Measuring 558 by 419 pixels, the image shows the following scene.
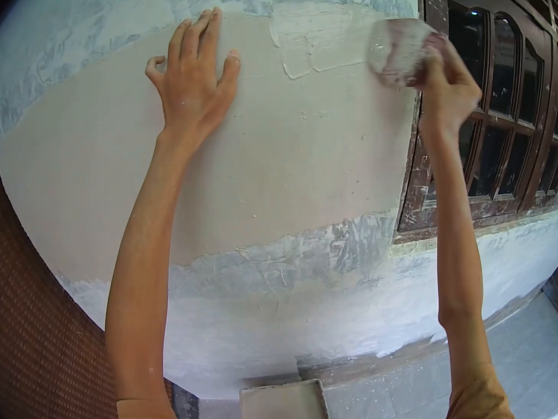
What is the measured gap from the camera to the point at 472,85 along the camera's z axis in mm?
170

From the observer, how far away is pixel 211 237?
397 mm

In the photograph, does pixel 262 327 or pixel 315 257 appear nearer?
pixel 315 257

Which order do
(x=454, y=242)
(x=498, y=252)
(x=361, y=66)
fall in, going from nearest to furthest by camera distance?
(x=454, y=242), (x=361, y=66), (x=498, y=252)

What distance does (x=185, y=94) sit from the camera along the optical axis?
0.726 feet

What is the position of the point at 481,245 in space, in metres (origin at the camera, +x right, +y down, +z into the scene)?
(0.558, 0.093, 0.470)

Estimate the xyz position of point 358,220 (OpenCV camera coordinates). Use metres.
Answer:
(0.138, 0.019, 0.397)

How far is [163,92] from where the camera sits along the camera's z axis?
22.5 centimetres

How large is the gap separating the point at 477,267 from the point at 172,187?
1.167ft

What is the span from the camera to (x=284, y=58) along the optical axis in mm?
251

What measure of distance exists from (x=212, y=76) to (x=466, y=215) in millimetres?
326

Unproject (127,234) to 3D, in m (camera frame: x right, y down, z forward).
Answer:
(-0.144, 0.021, 0.190)

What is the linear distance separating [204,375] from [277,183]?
962mm

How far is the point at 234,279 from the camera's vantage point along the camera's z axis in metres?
0.462

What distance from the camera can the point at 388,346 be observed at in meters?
0.779

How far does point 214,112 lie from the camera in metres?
0.237

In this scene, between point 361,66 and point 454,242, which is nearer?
point 454,242

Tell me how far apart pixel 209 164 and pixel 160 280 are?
0.594 ft

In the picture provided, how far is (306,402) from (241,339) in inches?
16.89

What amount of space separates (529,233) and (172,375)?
1.598 meters

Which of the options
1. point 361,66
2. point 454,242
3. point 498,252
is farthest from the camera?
point 498,252

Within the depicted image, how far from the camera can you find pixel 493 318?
0.929m
